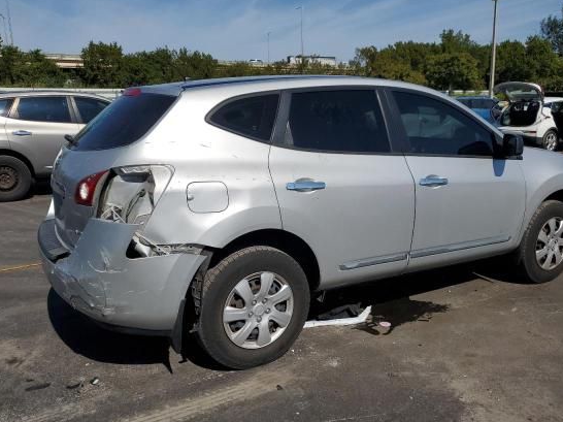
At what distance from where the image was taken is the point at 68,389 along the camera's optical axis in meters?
3.33

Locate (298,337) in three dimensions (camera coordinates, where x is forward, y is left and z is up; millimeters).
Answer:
(3971, -119, -888)

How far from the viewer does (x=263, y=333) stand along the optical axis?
347 cm

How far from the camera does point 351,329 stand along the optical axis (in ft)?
13.5

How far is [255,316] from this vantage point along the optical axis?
3413mm

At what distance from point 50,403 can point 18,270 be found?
2781 millimetres

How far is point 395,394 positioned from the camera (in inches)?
125

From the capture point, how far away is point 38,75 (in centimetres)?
4889

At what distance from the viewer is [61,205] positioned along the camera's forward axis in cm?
359

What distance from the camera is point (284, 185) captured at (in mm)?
3409

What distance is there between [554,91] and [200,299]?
6694cm

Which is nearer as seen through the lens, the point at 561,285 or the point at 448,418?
the point at 448,418

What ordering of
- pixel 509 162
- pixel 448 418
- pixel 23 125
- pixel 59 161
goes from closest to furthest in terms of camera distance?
pixel 448 418 → pixel 59 161 → pixel 509 162 → pixel 23 125

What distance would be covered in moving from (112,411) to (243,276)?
1017 millimetres

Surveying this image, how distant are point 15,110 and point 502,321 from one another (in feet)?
27.3

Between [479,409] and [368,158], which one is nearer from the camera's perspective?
[479,409]

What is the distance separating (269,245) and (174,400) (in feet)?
3.45

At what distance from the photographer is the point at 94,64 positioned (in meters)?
57.3

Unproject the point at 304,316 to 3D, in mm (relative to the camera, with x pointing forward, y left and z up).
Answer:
(3628, -148, -673)

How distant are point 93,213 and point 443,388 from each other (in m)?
2.22

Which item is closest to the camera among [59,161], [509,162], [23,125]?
[59,161]

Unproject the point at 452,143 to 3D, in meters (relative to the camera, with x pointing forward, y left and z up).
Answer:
(4.32, -1.30, 0.51)

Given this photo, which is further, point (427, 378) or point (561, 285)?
point (561, 285)
